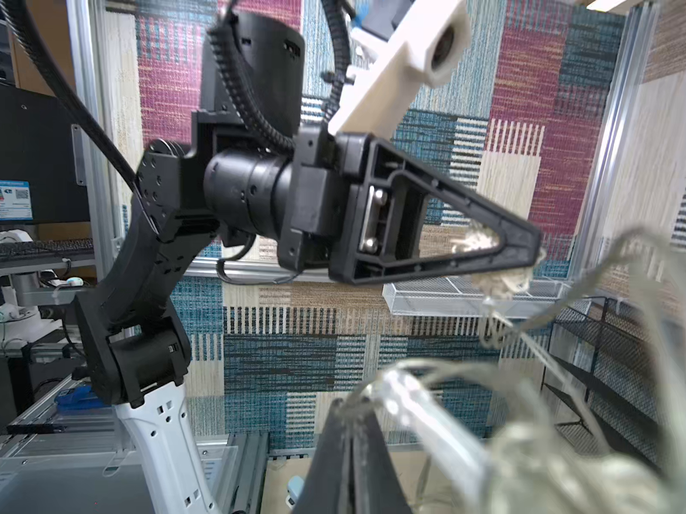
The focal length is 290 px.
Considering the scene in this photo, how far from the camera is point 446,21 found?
133 millimetres

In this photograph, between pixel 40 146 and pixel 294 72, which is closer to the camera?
pixel 294 72

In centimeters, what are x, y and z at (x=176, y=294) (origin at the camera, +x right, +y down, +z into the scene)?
(-34.5, 7.1, 61.1)

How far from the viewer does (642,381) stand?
0.568 metres

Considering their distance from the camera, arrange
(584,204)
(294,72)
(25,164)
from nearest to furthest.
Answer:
(294,72)
(25,164)
(584,204)

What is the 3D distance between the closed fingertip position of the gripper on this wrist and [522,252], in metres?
0.087

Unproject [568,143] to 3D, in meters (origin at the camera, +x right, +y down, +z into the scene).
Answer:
(0.503, -0.237, 0.628)

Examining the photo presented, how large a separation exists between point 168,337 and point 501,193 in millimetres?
672

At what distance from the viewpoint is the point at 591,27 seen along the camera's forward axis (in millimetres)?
576

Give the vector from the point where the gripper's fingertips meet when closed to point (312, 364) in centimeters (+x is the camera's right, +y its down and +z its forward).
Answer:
(-7.5, 18.6, 59.0)

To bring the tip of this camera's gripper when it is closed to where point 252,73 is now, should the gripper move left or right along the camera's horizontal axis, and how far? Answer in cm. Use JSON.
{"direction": "left", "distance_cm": 5.6}

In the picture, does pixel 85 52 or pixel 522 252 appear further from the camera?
pixel 85 52

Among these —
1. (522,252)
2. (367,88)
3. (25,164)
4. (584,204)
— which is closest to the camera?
(522,252)

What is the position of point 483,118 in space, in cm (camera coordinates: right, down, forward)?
(29.5, -27.1, 59.3)

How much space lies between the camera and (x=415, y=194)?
0.143 meters

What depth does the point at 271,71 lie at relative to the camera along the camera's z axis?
17.2 cm

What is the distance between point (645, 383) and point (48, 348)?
158.5cm

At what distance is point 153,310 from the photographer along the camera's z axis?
339 mm

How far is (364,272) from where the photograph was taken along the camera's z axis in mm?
134

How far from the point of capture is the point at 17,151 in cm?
53.4

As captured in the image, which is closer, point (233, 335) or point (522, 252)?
point (522, 252)

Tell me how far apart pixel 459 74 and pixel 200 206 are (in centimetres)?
57.4

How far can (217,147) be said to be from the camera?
0.681ft

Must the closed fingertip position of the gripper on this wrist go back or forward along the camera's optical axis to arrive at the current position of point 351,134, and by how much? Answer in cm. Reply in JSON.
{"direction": "forward", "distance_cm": 3.2}

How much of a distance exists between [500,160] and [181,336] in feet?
2.194

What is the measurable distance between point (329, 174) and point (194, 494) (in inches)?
16.45

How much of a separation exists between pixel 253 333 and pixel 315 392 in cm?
20.7
